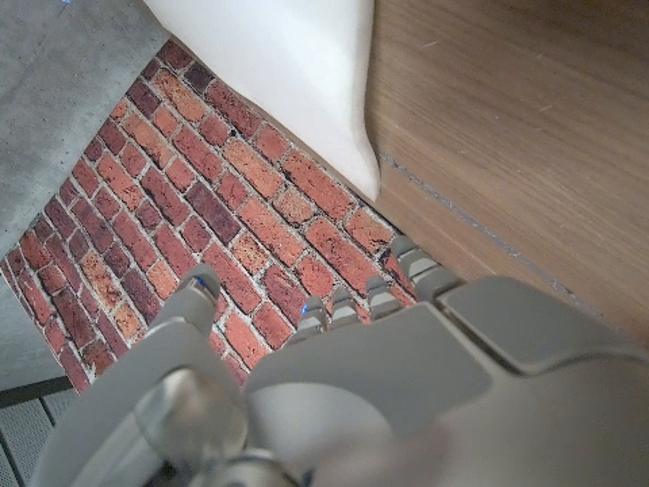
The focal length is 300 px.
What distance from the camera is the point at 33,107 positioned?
72.6 cm

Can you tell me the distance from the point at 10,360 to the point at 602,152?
1822 mm

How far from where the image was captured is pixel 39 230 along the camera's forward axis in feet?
2.69

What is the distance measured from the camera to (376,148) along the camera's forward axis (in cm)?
36.3

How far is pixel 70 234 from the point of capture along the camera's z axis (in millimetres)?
792

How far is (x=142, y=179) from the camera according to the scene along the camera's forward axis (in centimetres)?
76.4

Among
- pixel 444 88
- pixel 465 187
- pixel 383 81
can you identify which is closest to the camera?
pixel 444 88

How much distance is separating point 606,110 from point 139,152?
906mm

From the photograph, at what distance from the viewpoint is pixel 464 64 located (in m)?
0.18

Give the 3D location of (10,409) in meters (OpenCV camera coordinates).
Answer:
(-1.374, 0.666, 1.153)

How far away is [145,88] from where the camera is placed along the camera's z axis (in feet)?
2.62

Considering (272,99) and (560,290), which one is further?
(272,99)

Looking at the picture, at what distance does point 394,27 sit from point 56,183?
111.0 cm

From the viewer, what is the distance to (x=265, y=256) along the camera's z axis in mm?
661

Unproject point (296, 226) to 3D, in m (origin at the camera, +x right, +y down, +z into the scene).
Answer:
(-0.065, -0.034, 0.658)

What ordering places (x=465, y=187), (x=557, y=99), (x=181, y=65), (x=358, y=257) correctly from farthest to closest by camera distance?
(x=181, y=65) → (x=358, y=257) → (x=465, y=187) → (x=557, y=99)

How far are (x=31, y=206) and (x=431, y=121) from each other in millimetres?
1182

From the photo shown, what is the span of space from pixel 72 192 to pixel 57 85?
26.2 centimetres

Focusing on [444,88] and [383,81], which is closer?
[444,88]

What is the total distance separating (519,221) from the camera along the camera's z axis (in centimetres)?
27.1

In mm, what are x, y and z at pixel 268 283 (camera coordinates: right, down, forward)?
(-127, 81, 651)

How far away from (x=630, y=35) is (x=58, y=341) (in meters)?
1.07

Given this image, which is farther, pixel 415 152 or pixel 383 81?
pixel 415 152
